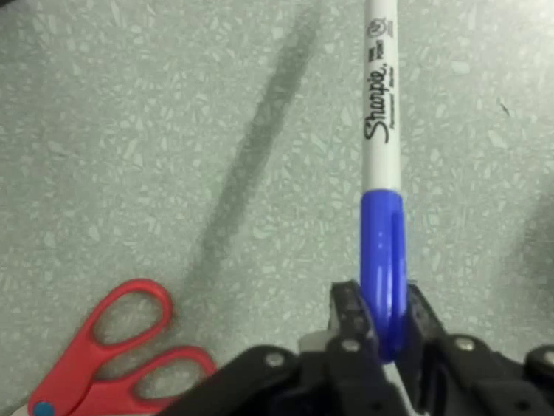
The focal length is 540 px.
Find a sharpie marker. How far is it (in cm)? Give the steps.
Location: (381, 202)
Endpoints: (363, 173), (400, 173)
Span in the image = 400 − 363 = 37 px
Real span ≈ 1.1 cm
Depth = focal length × real span / span in the image = 540 × 1.1 / 37 = 16.1 cm
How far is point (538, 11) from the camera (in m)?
0.229
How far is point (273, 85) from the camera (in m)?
0.241
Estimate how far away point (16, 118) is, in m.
0.248
